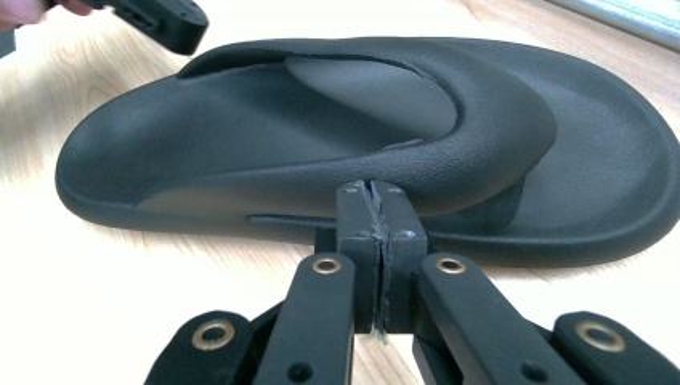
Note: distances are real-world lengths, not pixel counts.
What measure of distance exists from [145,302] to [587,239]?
0.184m

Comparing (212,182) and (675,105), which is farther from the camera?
(675,105)

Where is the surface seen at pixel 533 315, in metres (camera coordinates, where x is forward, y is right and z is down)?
(0.130, 0.073, 0.046)

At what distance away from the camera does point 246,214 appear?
14.5 centimetres

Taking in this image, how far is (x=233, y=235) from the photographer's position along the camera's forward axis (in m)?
0.161

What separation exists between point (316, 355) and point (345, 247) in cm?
3.0

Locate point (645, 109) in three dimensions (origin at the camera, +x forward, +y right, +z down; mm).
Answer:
(138, 122, -33)

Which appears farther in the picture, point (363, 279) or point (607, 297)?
point (607, 297)

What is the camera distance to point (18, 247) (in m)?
0.197

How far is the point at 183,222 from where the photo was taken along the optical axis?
0.164 metres

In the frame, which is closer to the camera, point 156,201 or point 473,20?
point 156,201

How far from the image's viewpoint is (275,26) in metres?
0.240

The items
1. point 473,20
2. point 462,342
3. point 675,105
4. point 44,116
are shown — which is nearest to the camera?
point 462,342

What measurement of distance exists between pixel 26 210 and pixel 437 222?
24.0cm

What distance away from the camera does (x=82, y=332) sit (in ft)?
0.540

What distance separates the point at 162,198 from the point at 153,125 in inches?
2.34

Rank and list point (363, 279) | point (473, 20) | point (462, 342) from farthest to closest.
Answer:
point (473, 20) → point (363, 279) → point (462, 342)

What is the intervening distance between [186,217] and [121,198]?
0.041m

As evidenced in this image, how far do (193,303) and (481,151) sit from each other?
13.9cm

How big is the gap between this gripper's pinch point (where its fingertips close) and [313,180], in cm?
2.0

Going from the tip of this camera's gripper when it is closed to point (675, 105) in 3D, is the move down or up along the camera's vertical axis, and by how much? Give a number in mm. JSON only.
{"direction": "up", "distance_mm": 45}

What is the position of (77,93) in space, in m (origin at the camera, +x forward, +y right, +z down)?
(0.253, -0.191, -0.072)

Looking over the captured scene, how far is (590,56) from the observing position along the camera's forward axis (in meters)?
0.176

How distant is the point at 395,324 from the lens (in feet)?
0.268

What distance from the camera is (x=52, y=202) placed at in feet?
0.684

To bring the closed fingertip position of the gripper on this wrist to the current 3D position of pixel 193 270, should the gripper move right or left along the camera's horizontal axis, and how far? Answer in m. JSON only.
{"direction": "left", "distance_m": 0.079}

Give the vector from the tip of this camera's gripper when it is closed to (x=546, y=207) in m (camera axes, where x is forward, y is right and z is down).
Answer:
(0.013, 0.066, -0.001)
